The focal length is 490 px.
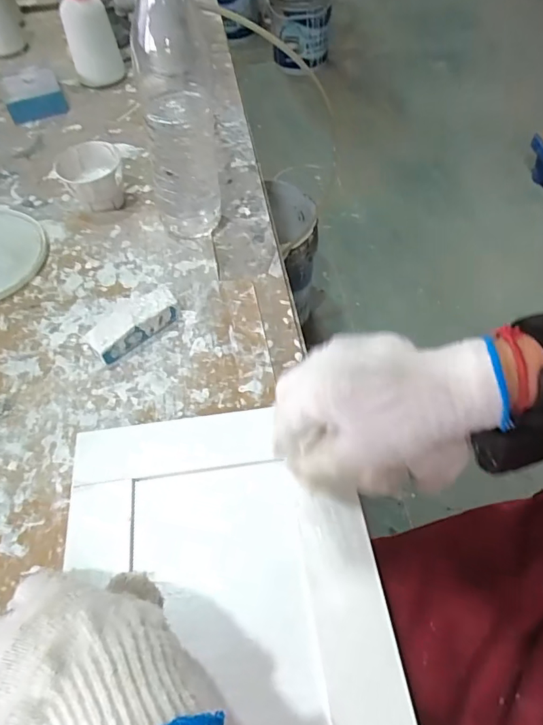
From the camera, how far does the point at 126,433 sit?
13.02 inches

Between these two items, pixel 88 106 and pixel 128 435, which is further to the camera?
pixel 88 106

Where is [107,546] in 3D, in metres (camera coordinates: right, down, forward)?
(-0.098, 0.109, 0.290)

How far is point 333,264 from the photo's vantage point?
5.054 feet

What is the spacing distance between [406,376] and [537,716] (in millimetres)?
209

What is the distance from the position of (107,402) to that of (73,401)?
26 mm

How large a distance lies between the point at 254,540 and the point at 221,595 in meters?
0.04

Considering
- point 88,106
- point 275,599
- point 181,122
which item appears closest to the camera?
point 275,599

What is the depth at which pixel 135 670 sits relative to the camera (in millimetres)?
172

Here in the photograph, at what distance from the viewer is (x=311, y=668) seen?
252 millimetres

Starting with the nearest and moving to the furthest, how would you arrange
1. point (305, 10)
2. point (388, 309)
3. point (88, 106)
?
point (88, 106) < point (388, 309) < point (305, 10)

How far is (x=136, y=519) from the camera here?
30.0 cm

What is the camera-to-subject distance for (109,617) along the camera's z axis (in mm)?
198

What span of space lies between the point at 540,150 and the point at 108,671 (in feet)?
6.30

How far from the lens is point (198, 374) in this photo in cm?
37.2

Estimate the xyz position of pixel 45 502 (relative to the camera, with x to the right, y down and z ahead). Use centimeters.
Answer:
(-14.8, 9.1, 31.8)

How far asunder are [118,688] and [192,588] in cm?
11.3

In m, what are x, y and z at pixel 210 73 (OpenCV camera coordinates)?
(-0.080, -0.381, 0.641)

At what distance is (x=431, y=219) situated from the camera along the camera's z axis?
1825 millimetres

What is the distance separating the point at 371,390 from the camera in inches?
9.92

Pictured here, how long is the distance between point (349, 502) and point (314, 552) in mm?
36

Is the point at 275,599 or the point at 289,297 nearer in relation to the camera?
the point at 275,599

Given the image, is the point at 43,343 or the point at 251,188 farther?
the point at 251,188
